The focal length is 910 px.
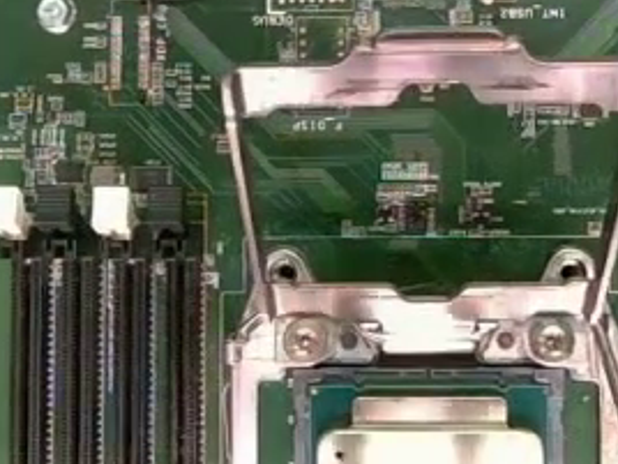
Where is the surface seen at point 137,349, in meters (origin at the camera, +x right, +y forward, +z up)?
(-0.033, 0.182, -0.023)

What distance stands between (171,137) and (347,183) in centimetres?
3.6

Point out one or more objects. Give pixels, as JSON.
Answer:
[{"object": "cpu cover", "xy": [430, 84]}]

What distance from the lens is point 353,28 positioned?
17.9cm

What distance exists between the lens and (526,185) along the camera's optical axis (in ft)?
0.58

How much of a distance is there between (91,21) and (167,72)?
0.02 metres

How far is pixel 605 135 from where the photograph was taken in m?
0.17

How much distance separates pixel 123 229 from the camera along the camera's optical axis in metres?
0.17

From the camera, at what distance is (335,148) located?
0.590 ft

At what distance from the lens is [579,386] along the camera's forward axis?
0.17 m

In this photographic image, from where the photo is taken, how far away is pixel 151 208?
0.559 feet

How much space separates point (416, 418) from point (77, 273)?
2.79 inches

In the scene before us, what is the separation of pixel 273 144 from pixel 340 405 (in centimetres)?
5.2

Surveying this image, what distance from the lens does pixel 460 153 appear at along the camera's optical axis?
0.18 meters

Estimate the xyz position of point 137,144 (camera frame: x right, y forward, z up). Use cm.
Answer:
(-3.4, 18.4, 1.8)
